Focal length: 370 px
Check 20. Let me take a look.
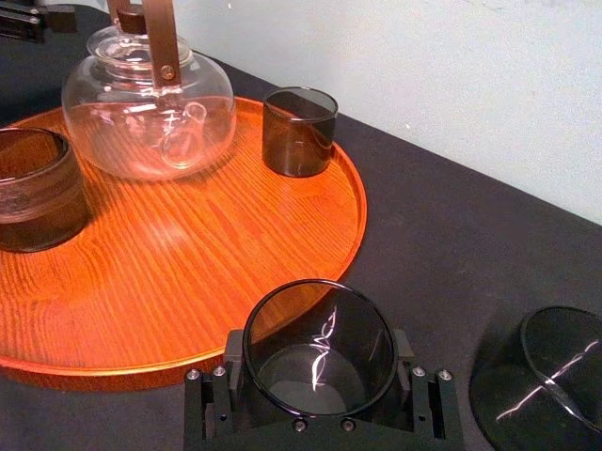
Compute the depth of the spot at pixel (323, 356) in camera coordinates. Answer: It's roughly 7.8 inches from the lens.
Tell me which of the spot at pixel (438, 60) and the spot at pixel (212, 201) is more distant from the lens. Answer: The spot at pixel (438, 60).
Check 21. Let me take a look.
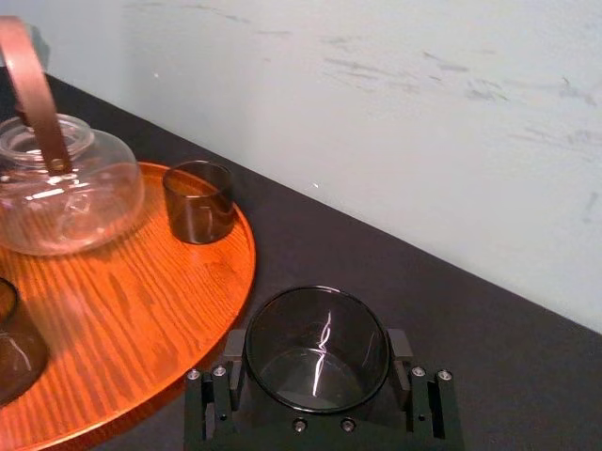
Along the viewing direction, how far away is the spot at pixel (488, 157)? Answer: Looks like 13.0 inches.
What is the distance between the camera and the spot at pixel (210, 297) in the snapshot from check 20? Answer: Roughly 9.3 inches.
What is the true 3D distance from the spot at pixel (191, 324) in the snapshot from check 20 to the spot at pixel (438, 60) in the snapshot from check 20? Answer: The distance is about 13.3 inches.
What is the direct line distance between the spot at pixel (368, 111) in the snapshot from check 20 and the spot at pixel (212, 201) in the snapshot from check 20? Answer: The distance is about 9.5 inches.
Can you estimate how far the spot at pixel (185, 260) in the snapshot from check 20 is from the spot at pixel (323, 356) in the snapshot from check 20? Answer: My estimate is 4.7 inches.
